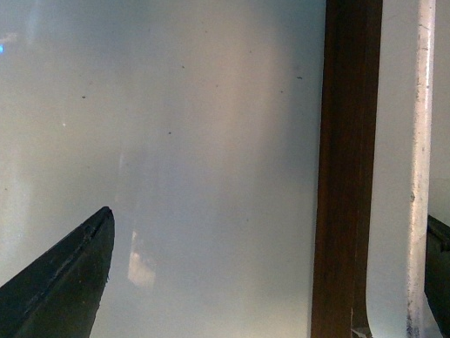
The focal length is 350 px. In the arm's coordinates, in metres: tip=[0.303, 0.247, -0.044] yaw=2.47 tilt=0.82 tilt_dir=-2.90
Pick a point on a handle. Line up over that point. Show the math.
Handle: pixel (400, 145)
Where the gripper would land: (118, 192)
Offset right in the image ~ 0.021 m
Offset up in the image ~ 0.020 m
Image right, in the arm's axes = (cos(yaw), sin(yaw)) = (cos(2.47), sin(2.47)) = (-0.783, 0.622)
Image up, in the arm's axes = (-sin(yaw), cos(yaw)) = (-0.622, -0.783)
Move = offset right * image right + offset up * image up = 0.021 * (-0.783, 0.622) + 0.020 * (-0.622, -0.783) = (-0.029, -0.003) m
New position = tip + move = (0.303, 0.247) + (-0.029, -0.003) = (0.274, 0.244) m
Distance to move = sqrt((-0.029)**2 + (-0.003)**2) = 0.029 m
Lined up already (within 0.02 m)? 0.029 >= 0.02, so no
